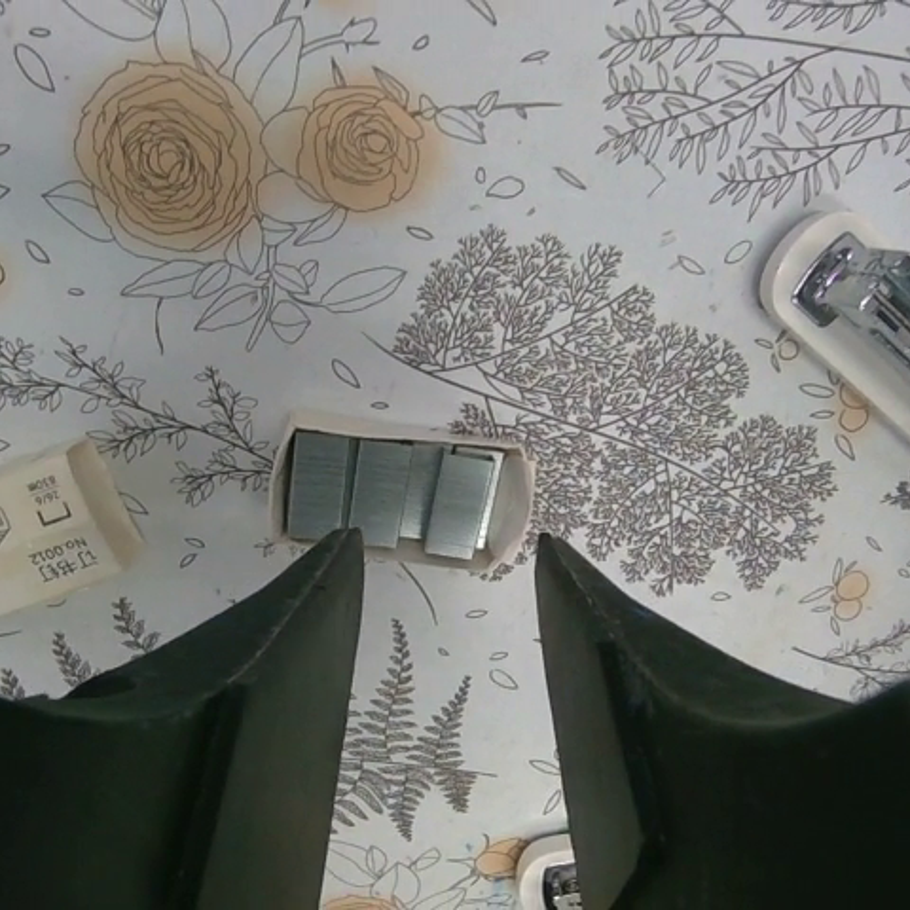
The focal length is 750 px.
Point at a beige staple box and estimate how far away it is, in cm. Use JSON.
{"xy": [38, 529], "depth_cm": 16.4}
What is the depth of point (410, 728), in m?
0.215
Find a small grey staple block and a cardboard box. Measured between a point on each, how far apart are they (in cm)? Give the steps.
Small grey staple block: at (321, 469), depth ≈ 17.4 cm
Cardboard box: at (514, 493), depth ≈ 18.4 cm
Difference in the image plane ≈ 4.6 cm
Depth difference = 18.4 - 17.4 = 1.0 cm
Straight-line distance = sqrt(difference in the image plane^2 + depth difference^2) = sqrt(4.6^2 + 1.0^2) = 4.7 cm
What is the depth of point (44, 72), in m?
0.152
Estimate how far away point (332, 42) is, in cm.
15.6
